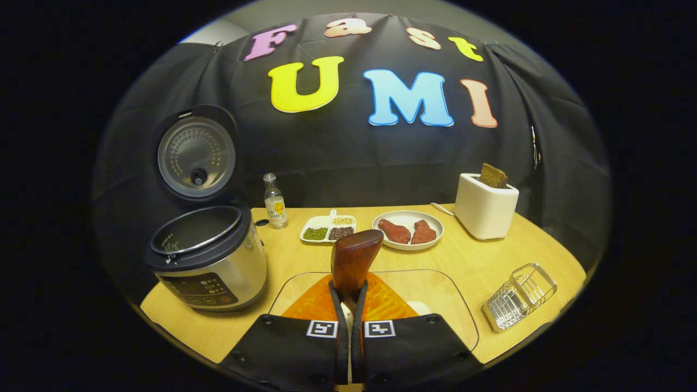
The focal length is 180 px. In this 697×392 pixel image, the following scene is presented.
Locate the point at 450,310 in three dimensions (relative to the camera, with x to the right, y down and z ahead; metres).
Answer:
(0.165, 0.209, 0.196)

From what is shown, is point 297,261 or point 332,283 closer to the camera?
point 332,283

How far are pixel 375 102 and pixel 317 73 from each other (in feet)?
0.928

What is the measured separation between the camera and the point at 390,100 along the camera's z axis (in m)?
0.565

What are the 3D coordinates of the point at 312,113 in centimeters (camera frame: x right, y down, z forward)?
(-14.7, -37.7, 58.6)

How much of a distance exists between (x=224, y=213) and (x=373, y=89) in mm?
677

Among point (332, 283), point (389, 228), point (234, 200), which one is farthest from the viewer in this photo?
point (389, 228)

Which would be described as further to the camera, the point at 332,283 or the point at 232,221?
the point at 232,221

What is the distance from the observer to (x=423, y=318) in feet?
0.202

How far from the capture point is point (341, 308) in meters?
0.083

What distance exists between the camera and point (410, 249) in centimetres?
38.0

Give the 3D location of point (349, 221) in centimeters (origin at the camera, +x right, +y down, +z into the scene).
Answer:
(-0.2, 8.0, 55.3)

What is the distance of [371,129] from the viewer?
61.0 cm

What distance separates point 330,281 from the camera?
11.5 centimetres

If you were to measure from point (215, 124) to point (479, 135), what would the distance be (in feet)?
3.088

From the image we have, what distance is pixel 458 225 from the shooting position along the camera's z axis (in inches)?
19.15

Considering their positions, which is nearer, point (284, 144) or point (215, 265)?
point (215, 265)

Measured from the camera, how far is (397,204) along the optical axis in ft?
2.332

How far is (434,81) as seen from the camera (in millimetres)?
515

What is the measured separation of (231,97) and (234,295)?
86.9 centimetres

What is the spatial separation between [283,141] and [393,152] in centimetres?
43.9

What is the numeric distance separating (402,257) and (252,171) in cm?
68.8

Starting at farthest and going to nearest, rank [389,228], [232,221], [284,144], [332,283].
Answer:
[284,144] > [389,228] > [232,221] > [332,283]
